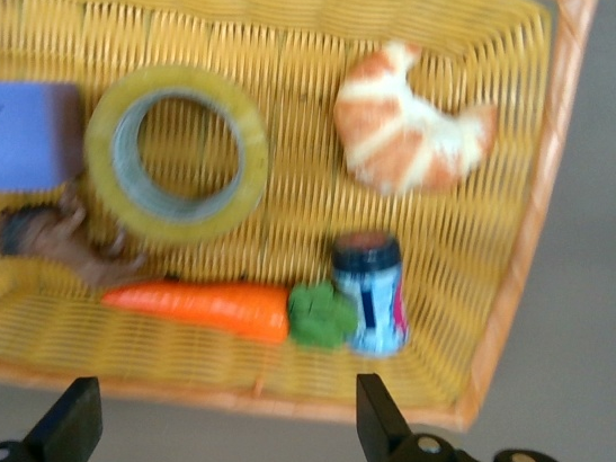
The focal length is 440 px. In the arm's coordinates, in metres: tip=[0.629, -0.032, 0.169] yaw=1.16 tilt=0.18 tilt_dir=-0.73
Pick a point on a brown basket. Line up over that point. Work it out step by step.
Brown basket: pixel (279, 23)
Spot straight below the gripper: (254, 237)
Gap right in the picture ≈ 0.019 m
Gap up in the picture ≈ 0.148 m
Picture right, in the arm's axes = (cos(yaw), sin(yaw)) = (cos(1.16), sin(1.16)) = (0.399, 0.917)
Picture up, in the arm's axes = (-sin(yaw), cos(yaw)) = (-0.917, 0.399)
Move = gap right * picture right + gap up * picture up = 0.019 * (0.399, 0.917) + 0.148 * (-0.917, 0.399) = (-0.128, 0.076) m
New position = tip + move = (0.629, -0.032) + (-0.128, 0.076) = (0.501, 0.044) m
Length of the move = sqrt((-0.128)^2 + 0.076^2) = 0.149 m
Lined up already (within 0.02 m)? 0.149 >= 0.02, so no
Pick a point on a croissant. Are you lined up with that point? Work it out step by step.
Croissant: pixel (404, 147)
Spot straight below the gripper: (254, 237)
Gap right in the picture ≈ 0.094 m
Gap up in the picture ≈ 0.073 m
Picture right, in the arm's axes = (cos(yaw), sin(yaw)) = (cos(1.16), sin(1.16)) = (0.399, 0.917)
Picture up, in the arm's axes = (-sin(yaw), cos(yaw)) = (-0.917, 0.399)
Move = gap right * picture right + gap up * picture up = 0.094 * (0.399, 0.917) + 0.073 * (-0.917, 0.399) = (-0.029, 0.115) m
New position = tip + move = (0.629, -0.032) + (-0.029, 0.115) = (0.600, 0.083) m
Length of the move = sqrt((-0.029)^2 + 0.115^2) = 0.119 m
Lined up (within 0.02 m)? 0.119 >= 0.02, so no
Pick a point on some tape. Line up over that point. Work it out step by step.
Tape: pixel (161, 215)
Spot straight below the gripper: (254, 237)
Gap right in the picture ≈ -0.058 m
Gap up in the picture ≈ 0.028 m
Picture right, in the arm's axes = (cos(yaw), sin(yaw)) = (cos(1.16), sin(1.16)) = (0.399, 0.917)
Picture up, in the arm's axes = (-sin(yaw), cos(yaw)) = (-0.917, 0.399)
Move = gap right * picture right + gap up * picture up = -0.058 * (0.399, 0.917) + 0.028 * (-0.917, 0.399) = (-0.049, -0.042) m
New position = tip + move = (0.629, -0.032) + (-0.049, -0.042) = (0.580, -0.074) m
Length of the move = sqrt((-0.049)^2 + (-0.042)^2) = 0.065 m
Lined up already (within 0.02 m)? 0.065 >= 0.02, so no
